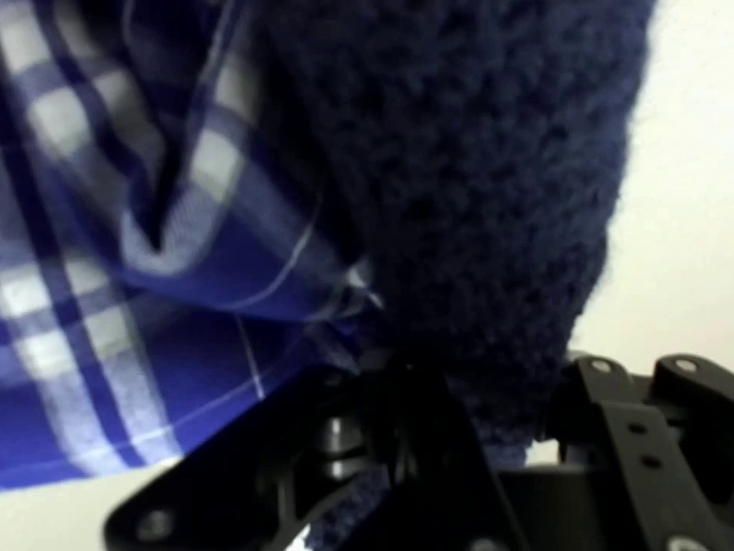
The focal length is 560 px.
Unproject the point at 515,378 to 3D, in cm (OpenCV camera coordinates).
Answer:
(3.4, 2.3, 12.9)

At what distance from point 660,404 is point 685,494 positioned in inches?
1.72

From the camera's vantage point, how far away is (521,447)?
0.136 m

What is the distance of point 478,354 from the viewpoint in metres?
0.131

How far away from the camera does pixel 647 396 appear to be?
123mm

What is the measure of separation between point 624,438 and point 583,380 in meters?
0.028

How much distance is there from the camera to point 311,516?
0.113 m

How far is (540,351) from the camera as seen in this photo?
0.128 metres

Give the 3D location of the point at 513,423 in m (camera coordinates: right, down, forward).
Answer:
(0.034, 0.035, 0.133)

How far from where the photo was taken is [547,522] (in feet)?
0.280

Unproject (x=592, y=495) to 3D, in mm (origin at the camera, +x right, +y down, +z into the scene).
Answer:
(34, 34, 87)

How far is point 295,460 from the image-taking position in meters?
0.103

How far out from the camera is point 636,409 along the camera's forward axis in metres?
0.104

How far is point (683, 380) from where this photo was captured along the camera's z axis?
12.1 cm
